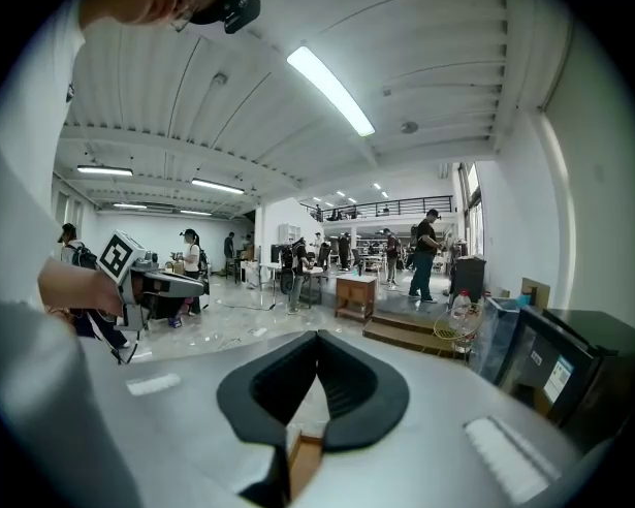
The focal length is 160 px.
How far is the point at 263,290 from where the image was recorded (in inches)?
164.63

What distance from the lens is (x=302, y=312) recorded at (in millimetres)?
2883

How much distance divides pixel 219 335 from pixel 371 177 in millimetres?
3488

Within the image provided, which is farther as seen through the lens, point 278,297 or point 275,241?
point 275,241

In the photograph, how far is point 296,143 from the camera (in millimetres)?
2045

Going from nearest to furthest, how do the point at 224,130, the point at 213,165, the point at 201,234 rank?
1. the point at 224,130
2. the point at 213,165
3. the point at 201,234

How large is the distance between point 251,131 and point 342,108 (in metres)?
1.33

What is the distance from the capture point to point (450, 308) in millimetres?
2134

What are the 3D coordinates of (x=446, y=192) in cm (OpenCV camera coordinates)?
(504.0, -238.9, 480.8)

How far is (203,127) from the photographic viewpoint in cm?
142.7

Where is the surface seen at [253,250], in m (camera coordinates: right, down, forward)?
(-2.102, -0.116, 4.910)

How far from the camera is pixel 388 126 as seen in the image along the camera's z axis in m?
1.57

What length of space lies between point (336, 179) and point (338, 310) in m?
2.47

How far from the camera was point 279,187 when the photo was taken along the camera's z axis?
3889mm

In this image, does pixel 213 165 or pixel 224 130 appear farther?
pixel 213 165

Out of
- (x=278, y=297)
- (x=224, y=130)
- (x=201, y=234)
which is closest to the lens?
(x=224, y=130)

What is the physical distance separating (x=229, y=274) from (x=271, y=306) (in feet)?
11.37

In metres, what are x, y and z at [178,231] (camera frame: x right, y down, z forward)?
(-4.847, -0.756, 4.339)

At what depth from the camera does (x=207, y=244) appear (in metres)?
4.99

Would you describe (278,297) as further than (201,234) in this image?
No

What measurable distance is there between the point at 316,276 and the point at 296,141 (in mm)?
2580

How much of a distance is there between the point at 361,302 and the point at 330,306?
0.99 m

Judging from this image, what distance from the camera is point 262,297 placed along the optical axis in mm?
3579
